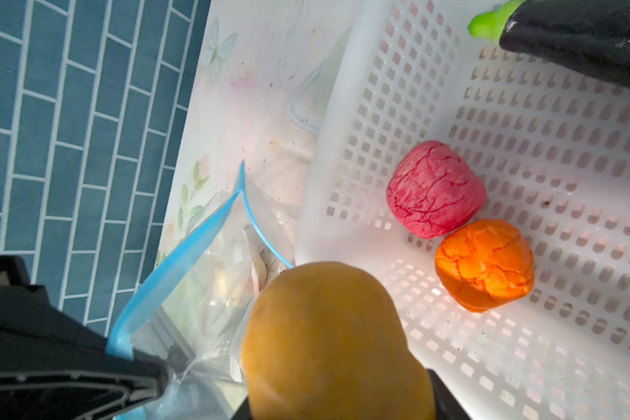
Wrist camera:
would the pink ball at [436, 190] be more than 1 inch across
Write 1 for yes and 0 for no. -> 1
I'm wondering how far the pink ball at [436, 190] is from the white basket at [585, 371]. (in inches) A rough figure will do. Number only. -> 6
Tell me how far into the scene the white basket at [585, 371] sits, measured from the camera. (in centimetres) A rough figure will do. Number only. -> 17
